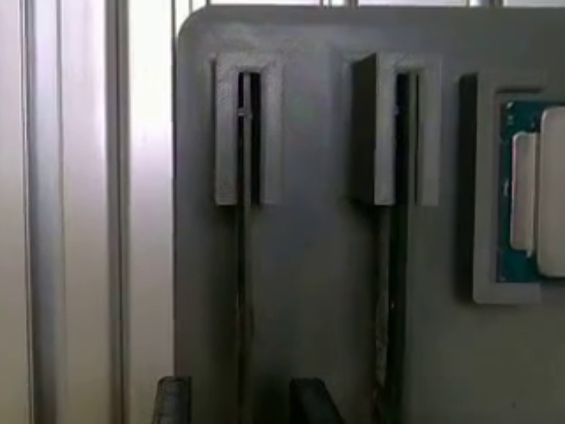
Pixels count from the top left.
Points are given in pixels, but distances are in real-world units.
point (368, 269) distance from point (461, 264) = 25mm
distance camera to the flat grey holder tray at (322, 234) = 184mm
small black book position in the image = No small black book in this image
